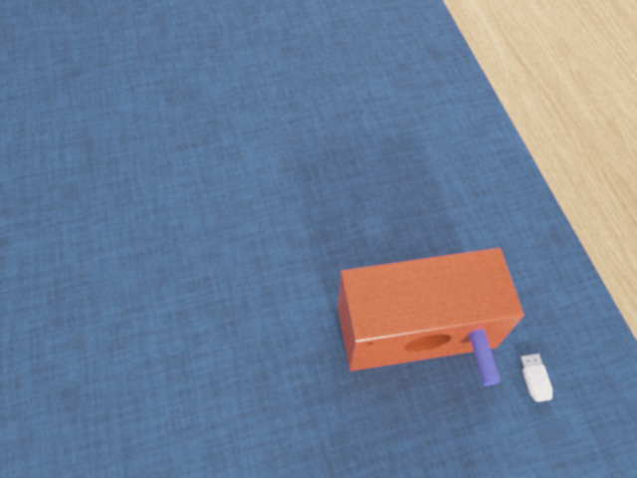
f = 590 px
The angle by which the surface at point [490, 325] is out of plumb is 1°.
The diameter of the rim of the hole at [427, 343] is 34 millimetres.
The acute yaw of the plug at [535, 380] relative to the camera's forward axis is 10°.
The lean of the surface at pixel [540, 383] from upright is 90°.
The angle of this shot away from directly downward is 29°.
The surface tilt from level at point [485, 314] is 0°.
